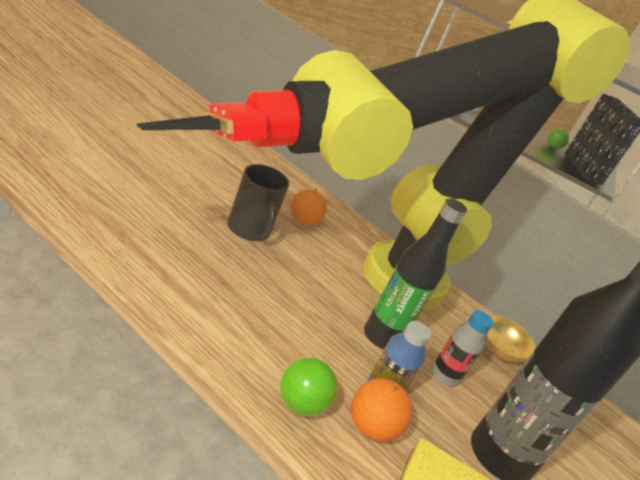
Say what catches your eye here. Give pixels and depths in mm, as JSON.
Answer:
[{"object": "bowl", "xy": [509, 340], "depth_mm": 1021}, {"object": "bottle", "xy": [462, 349], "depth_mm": 858}]

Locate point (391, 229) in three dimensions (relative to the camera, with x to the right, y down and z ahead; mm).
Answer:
(165, -24, 1505)

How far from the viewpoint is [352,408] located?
0.758m

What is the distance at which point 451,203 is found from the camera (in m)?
0.808

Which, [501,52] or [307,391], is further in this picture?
[501,52]

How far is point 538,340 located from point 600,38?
731 mm

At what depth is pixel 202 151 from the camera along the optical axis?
1.166 m

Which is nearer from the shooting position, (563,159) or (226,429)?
(226,429)

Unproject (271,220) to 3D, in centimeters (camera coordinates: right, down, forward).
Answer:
(-7.0, -2.8, 94.3)

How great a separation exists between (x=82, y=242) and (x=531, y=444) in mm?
616

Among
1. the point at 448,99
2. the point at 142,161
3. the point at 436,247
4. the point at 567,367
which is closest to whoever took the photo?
the point at 567,367

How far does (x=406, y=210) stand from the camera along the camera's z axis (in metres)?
0.969

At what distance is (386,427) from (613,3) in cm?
406.9

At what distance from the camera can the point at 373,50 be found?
366.5 cm

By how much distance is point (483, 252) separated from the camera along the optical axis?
4.530ft

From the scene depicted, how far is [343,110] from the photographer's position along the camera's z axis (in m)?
0.693

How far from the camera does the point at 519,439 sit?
29.76 inches

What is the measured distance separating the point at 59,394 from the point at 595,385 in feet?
4.687
